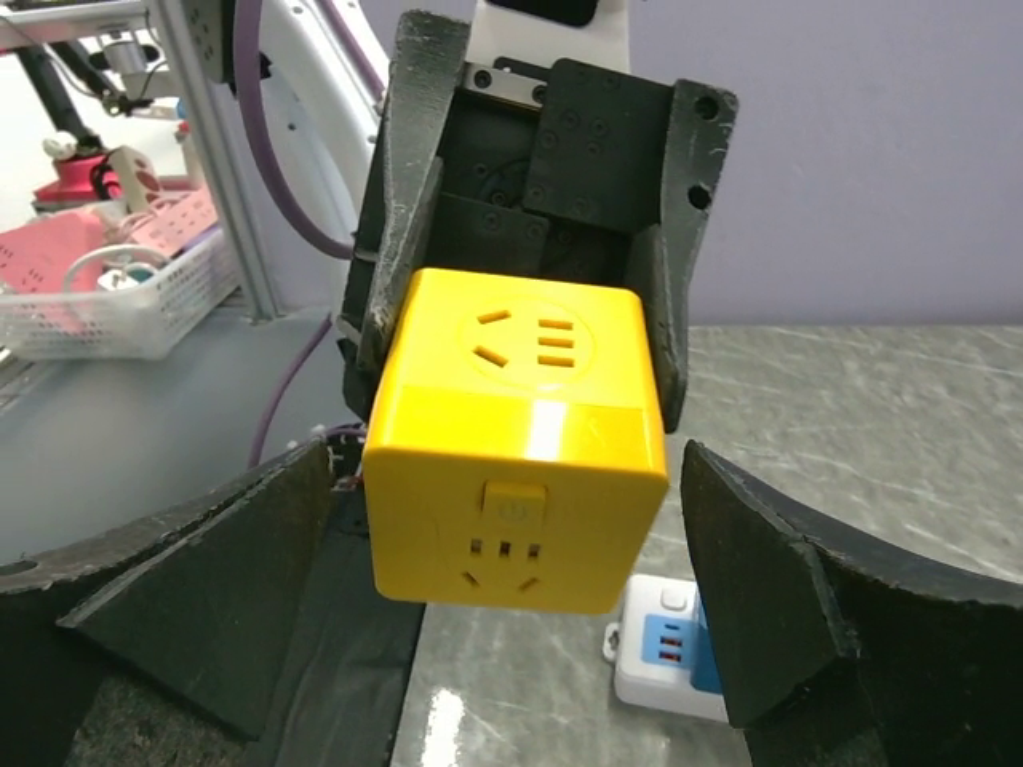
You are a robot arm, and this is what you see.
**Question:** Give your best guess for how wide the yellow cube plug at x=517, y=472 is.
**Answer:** Close to 5.5 centimeters.

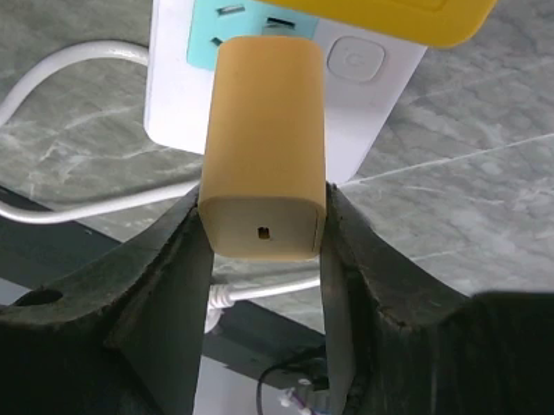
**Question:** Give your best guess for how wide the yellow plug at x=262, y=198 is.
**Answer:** Close to 2.6 centimeters.

